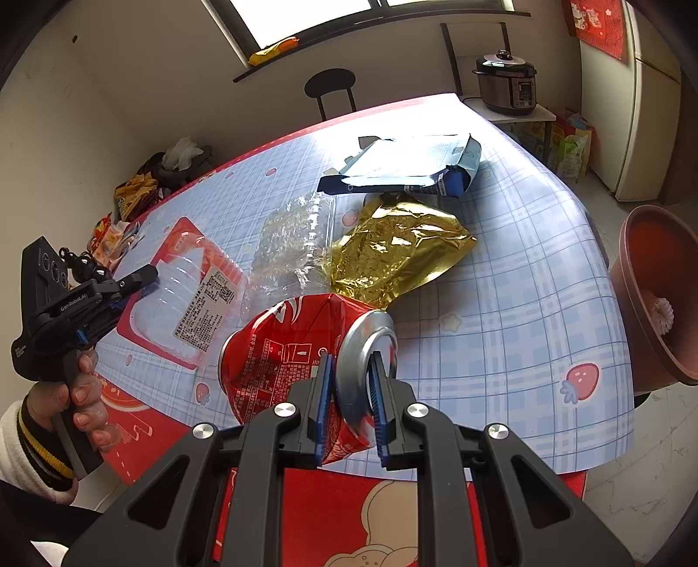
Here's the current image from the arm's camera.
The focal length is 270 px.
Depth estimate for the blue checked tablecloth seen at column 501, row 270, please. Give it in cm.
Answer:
20.5 cm
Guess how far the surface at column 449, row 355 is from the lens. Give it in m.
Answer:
0.193 m
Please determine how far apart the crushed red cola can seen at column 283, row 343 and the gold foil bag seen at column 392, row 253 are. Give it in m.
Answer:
0.127 m
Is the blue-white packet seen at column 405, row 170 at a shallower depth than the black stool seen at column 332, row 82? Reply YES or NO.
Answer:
YES
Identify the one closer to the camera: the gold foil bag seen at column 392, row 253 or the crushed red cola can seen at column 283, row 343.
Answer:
the crushed red cola can
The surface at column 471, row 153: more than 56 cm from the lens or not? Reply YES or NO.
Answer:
NO
